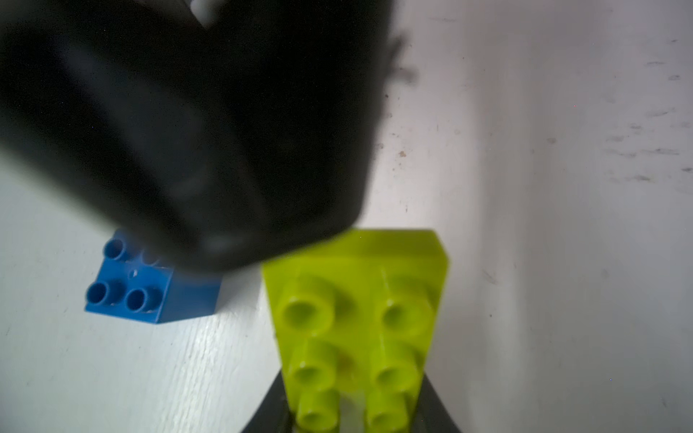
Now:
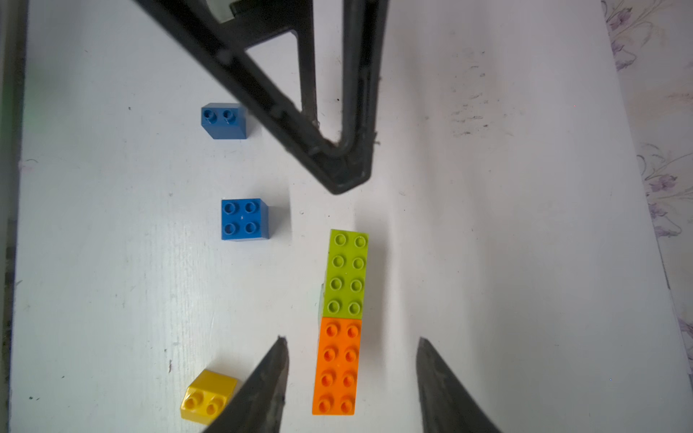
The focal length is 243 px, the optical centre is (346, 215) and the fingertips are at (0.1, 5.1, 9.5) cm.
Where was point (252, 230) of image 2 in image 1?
[142, 303]
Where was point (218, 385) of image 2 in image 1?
out of view
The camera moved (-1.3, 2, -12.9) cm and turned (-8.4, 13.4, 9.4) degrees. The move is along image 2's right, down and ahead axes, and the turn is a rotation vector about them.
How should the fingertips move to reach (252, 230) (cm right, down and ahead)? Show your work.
Same point in image 1: (142, 303)
Lens distortion: small
Corrected for the turn = (142, 303) rotated by (8.4, -13.4, -9.4) degrees = (58, 325)
Shift in x = 58 - 252 = -194 px
Pixels from centre = 58 - 346 = -288 px
Depth = (focal length · move right - pixels from centre · move ahead) / shift = (243 · (-1.3) - (-288) · (-12.9)) / (-194) = (-315.9 - 3715.2) / (-194) = -4031.1 / (-194) = 20.8 cm
Right of the camera = (x - centre x) · depth / focal length = (252 - 346) · 20.8 / 243 = -8.0 cm
Down from the camera = (y - centre y) · depth / focal length = (230 - 215) · 20.8 / 243 = 1.3 cm
From the fingertips = (right, down, depth) - fingertips = (-8.0, 1.3, 20.8) - (0.1, 5.1, 9.5) = (-8.1, -3.8, 11.3) cm
Between the fingers? no
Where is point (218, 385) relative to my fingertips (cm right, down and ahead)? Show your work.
Same point in image 1: out of view, so can't triangulate
Depth by eye ≈ 20.6 cm
Right of the camera ≈ -10.9 cm
Down from the camera ≈ 13.5 cm
From the fingertips = (right, down, depth) - fingertips = (-10.9, 13.5, 20.6) - (0.1, 5.1, 9.5) = (-11.0, 8.4, 11.1) cm
Between the fingers? no
